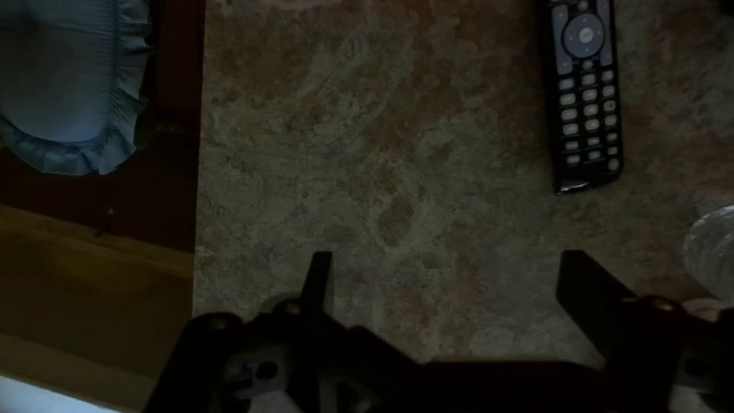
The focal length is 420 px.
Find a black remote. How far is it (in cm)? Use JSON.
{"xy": [586, 103], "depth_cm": 27.7}
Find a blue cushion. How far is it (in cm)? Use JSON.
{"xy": [63, 86], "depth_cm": 50.9}
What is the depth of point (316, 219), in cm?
36.0
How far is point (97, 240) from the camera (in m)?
0.99
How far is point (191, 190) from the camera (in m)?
0.97
